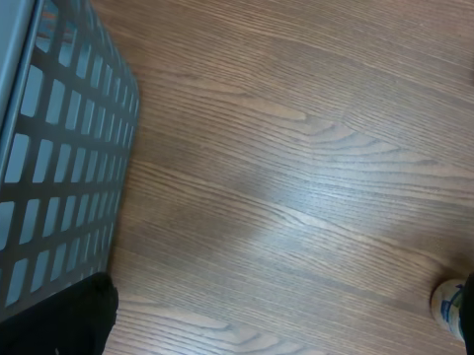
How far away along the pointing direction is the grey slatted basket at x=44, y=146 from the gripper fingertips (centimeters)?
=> 9.9
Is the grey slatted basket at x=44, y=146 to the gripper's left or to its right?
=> left
